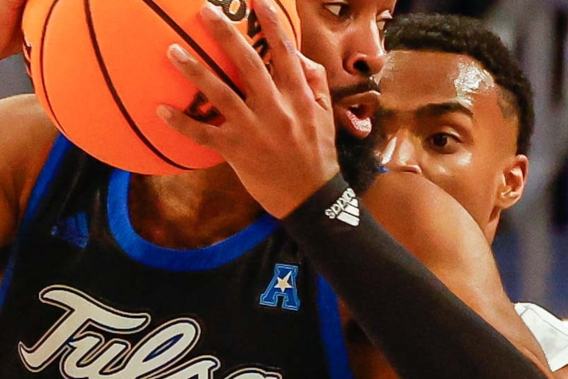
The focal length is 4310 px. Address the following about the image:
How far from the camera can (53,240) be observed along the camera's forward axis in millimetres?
4835

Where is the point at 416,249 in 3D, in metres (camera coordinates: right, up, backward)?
(0.14, -0.07, -4.70)

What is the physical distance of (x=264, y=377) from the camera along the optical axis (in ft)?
15.3

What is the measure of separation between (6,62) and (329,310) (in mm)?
8728

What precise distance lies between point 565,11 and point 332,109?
9861 millimetres

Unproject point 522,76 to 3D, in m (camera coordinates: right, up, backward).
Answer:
(0.36, 0.17, -6.48)

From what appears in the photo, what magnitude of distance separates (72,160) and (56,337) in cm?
26

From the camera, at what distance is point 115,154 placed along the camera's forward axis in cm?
441

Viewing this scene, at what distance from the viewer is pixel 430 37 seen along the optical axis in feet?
21.0

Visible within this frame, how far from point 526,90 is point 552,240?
8.48 meters

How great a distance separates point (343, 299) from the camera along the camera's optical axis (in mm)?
4211

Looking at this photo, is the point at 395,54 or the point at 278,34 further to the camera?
the point at 395,54

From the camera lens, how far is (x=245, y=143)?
13.5 ft

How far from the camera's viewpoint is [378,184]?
191 inches

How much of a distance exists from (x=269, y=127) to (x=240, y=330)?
0.60 m

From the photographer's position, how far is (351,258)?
4152 millimetres

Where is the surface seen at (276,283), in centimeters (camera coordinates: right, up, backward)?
(-1, -10, -471)

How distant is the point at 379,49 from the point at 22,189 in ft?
1.62

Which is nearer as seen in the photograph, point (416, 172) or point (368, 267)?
point (368, 267)

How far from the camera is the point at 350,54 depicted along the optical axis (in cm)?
465

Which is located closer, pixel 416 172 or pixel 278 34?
pixel 278 34
